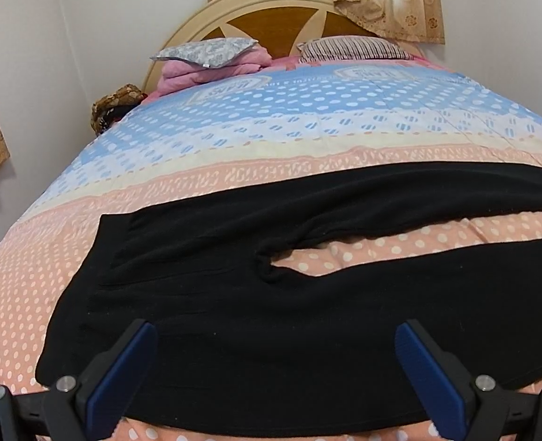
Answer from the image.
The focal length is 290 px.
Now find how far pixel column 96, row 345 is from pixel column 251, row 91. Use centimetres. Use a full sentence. Measured point to point, pixel column 251, row 91 and pixel column 96, row 345 are 86.8 cm apart.
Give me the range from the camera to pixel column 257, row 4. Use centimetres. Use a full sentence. Relative to the camera, pixel column 257, row 4 sits at a depth of 136.5 cm.
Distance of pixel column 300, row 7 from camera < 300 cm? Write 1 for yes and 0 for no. 1
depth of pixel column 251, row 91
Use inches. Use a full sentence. The distance between the lens and pixel column 251, row 91 is 34.7 in.
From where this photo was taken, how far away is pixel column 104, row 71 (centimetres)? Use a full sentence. The estimated depth of pixel column 104, row 71 from the camera is 160.9 cm.
